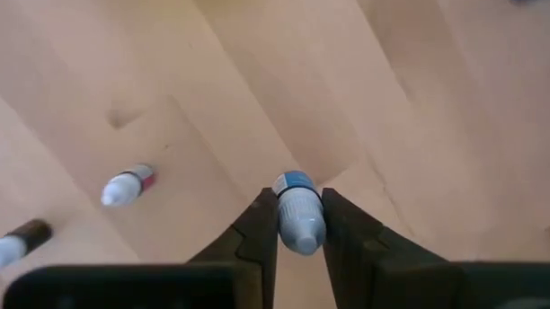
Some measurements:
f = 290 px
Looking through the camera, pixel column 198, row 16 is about 7.4in away.
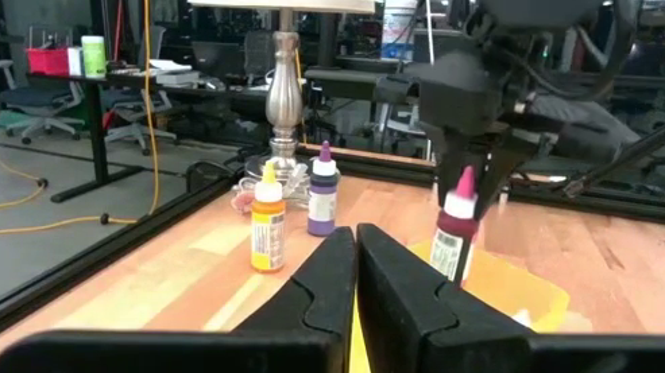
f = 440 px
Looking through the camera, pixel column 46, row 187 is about 91.4in away.
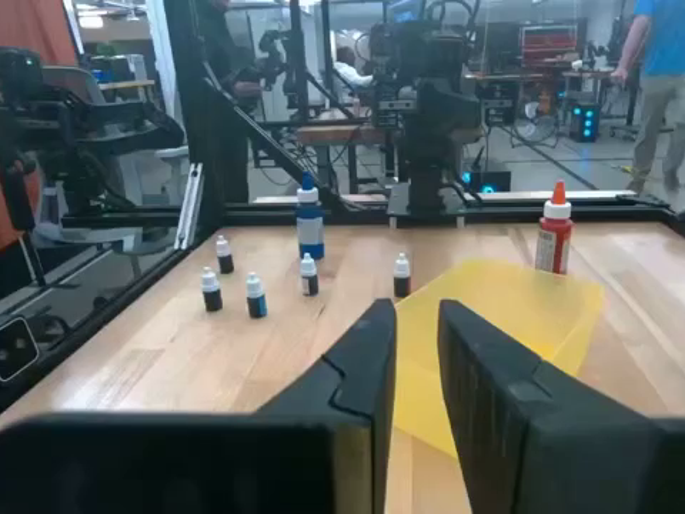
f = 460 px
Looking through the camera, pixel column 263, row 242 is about 28.7in away.
